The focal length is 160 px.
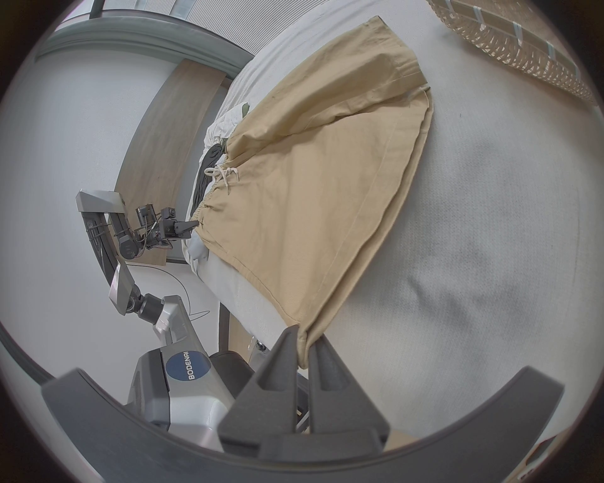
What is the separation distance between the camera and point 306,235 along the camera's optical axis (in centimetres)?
17.7

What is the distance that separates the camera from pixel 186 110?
75.9cm

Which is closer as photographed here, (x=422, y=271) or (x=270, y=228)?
(x=422, y=271)

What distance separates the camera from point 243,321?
0.294 meters

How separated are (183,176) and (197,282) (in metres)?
0.727

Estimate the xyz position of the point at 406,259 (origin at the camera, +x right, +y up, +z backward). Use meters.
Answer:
(0.083, -0.013, -0.115)

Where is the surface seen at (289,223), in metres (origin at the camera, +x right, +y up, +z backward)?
(-0.014, 0.022, -0.191)

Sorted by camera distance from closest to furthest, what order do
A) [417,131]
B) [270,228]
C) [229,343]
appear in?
[417,131] → [270,228] → [229,343]

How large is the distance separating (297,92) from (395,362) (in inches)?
12.34

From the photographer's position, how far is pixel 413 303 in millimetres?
106

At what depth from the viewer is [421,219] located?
10.9 centimetres

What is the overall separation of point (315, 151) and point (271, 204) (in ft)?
0.318

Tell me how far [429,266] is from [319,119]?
19.6 cm

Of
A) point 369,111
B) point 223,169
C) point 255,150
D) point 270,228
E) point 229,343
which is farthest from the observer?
point 229,343

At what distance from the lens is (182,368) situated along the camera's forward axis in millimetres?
182

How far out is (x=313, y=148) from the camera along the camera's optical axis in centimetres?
18.2

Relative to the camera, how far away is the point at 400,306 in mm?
112

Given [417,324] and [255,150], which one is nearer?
[417,324]

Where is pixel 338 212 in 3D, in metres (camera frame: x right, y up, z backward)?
(0.034, 0.028, -0.147)

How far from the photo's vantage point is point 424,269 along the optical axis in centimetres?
10.5

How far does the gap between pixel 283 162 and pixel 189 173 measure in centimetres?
98.5

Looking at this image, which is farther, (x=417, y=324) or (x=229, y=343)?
(x=229, y=343)

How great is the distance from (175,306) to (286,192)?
48.2 cm
